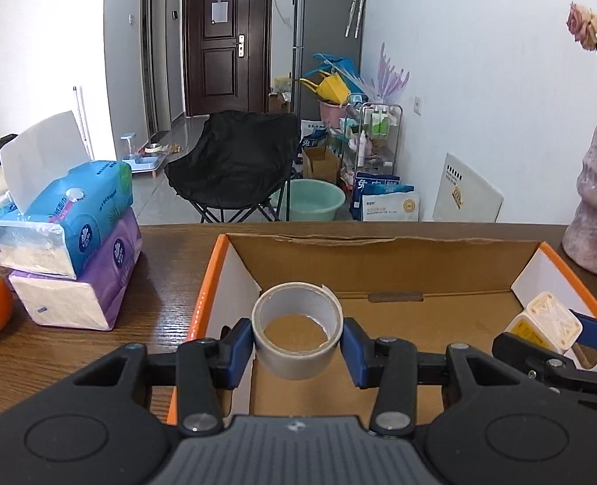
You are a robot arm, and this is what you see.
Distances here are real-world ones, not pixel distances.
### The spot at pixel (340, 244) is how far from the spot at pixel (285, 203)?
1.37 m

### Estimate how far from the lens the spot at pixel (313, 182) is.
1.91 m

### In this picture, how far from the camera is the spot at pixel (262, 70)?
3.92 m

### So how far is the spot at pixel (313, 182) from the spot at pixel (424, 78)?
0.87 m

